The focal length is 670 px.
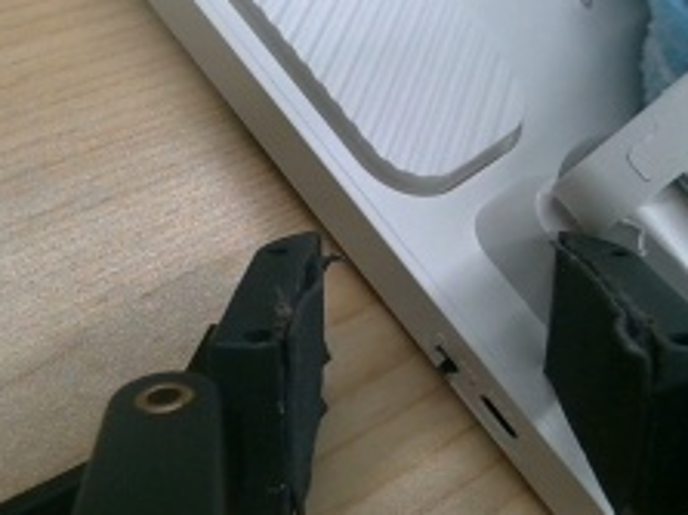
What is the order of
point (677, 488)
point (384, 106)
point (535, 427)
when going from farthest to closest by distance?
1. point (384, 106)
2. point (535, 427)
3. point (677, 488)

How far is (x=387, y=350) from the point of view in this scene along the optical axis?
0.396ft

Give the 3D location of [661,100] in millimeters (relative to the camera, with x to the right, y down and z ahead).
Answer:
(42, -21, 86)

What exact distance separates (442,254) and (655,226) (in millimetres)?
37

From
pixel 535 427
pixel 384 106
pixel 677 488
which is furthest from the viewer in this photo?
pixel 384 106

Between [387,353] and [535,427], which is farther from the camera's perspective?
[387,353]

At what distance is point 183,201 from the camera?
0.120m

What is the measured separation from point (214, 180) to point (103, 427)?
0.216ft

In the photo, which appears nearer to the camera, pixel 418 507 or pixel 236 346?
pixel 236 346

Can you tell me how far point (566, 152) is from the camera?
12.8cm

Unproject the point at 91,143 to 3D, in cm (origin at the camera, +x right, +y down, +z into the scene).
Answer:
(-4.4, -2.0, 12.0)

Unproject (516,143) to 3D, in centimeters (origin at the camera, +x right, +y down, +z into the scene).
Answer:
(3.3, -2.2, 12.6)

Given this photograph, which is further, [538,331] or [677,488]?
[538,331]

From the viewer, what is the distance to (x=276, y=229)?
123mm

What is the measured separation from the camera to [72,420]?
10.2cm

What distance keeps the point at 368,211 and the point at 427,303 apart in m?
0.018

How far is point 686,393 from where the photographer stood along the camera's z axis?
67 millimetres

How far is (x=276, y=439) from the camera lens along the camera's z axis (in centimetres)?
7.3

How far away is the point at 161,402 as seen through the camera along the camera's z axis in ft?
0.227

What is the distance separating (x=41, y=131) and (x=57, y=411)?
4.9 cm

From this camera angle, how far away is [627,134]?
0.285 feet

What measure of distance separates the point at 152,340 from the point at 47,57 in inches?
2.23

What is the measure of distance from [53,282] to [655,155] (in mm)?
93
